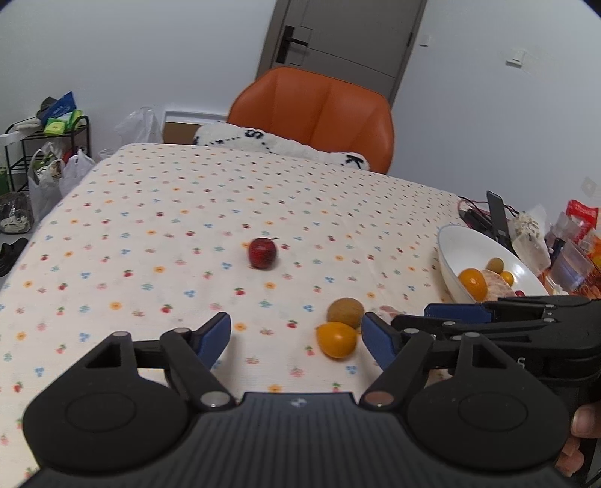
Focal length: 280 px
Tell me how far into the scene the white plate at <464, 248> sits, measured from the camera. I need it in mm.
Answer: 321 mm.
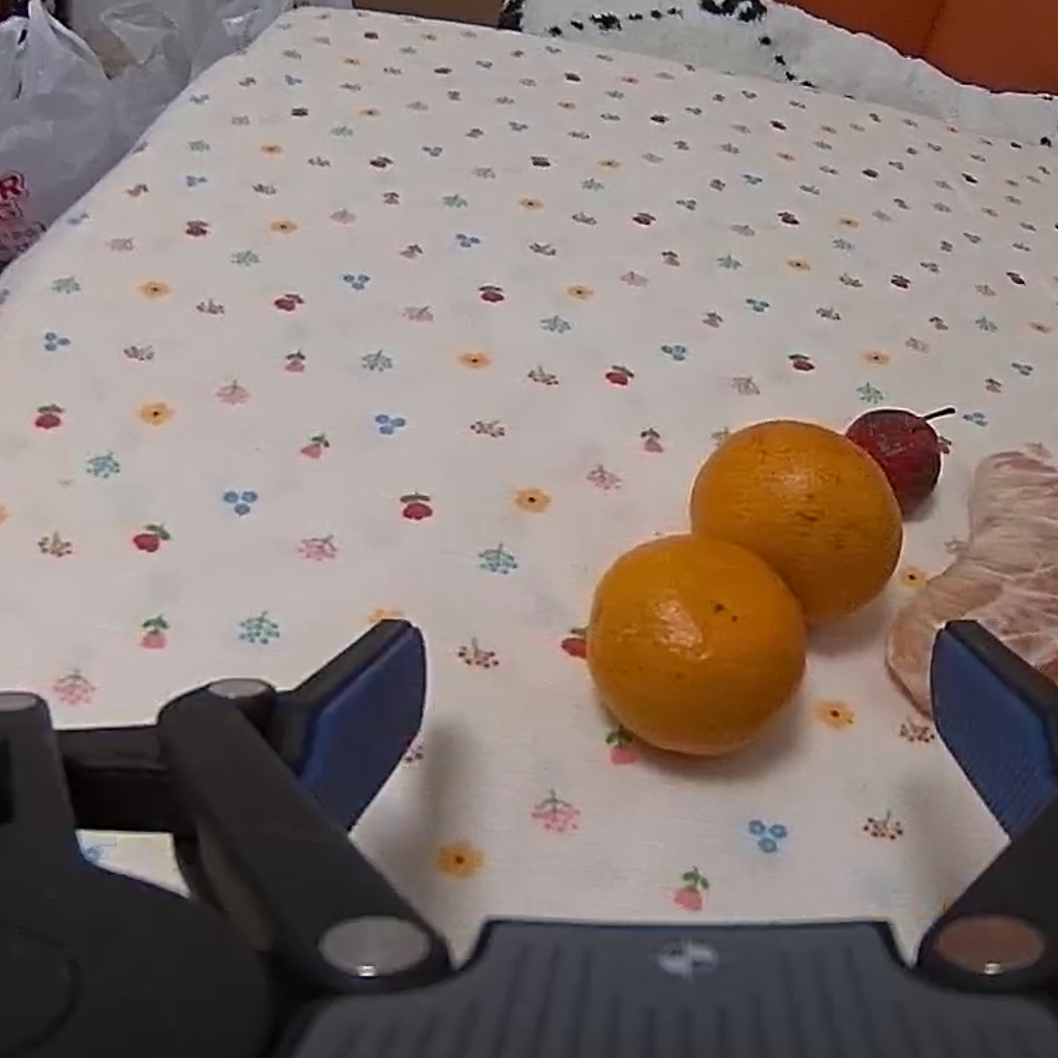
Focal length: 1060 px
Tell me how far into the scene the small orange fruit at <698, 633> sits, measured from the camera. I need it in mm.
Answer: 172 mm.
